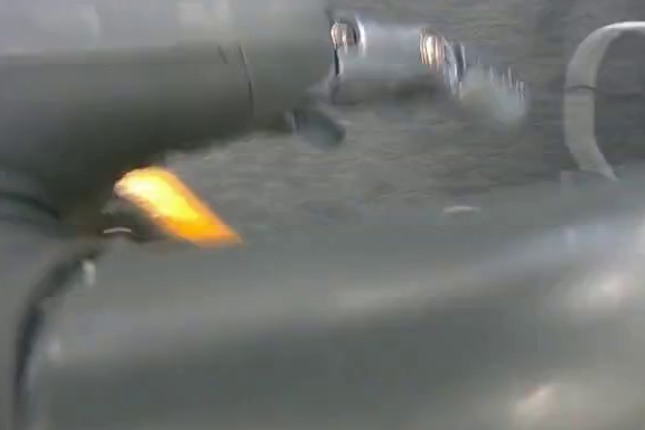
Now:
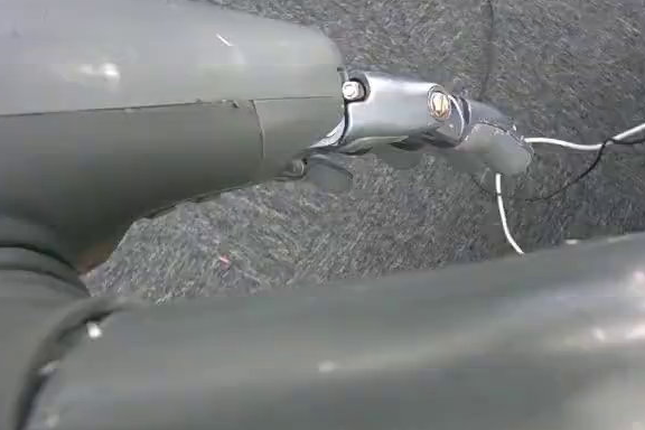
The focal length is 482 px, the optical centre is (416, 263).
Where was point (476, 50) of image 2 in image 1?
out of view
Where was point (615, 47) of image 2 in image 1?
out of view
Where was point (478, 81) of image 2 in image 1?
out of view
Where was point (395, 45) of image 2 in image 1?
out of view
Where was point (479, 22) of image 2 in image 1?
out of view
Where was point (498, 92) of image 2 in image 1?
out of view
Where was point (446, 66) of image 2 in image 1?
out of view
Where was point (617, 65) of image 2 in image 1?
out of view
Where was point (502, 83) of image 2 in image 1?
out of view
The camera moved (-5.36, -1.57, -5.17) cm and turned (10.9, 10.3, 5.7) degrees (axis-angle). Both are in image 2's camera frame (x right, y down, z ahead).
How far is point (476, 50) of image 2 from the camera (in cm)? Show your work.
Same point in image 1: out of view, so can't triangulate
Depth ≈ 85.5 cm
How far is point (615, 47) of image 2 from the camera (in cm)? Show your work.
Same point in image 1: out of view, so can't triangulate
Depth ≈ 89.2 cm
